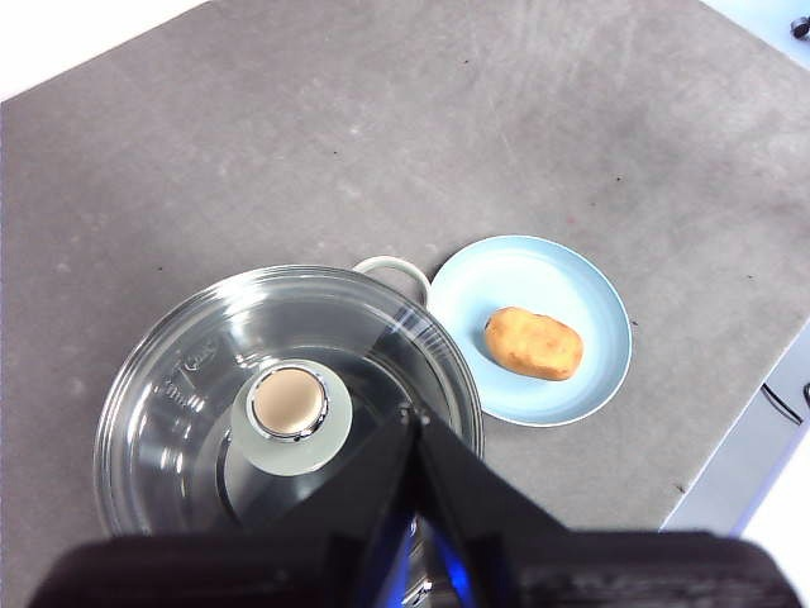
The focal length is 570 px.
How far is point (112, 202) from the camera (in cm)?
60.0
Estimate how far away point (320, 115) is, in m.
0.68
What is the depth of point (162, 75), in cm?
68.5
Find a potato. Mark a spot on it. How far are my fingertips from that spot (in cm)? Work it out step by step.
Where the fingertips would meet: at (414, 420), depth ≈ 13.3 cm
Potato: at (533, 345), depth ≈ 50.7 cm
Ahead = object depth - fingertip depth = 50.7 - 13.3 = 37.4 cm
Right of the fingertips ≈ 10.5 cm
Down from the fingertips ≈ 0.9 cm
Straight-line distance = √(ahead² + right² + down²) = √(37.4² + 10.5² + 0.9²) = 38.9 cm
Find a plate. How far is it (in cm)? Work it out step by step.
Pixel: (533, 272)
Opposite edges: (490, 238), (585, 416)
Apparent size = √((585 - 490)² + (416 - 238)²) = 202 px
Physical size ≈ 20.2 cm
Depth = focal length × physical size / apparent size = 570 × 20.2 / 202 = 57.0 cm
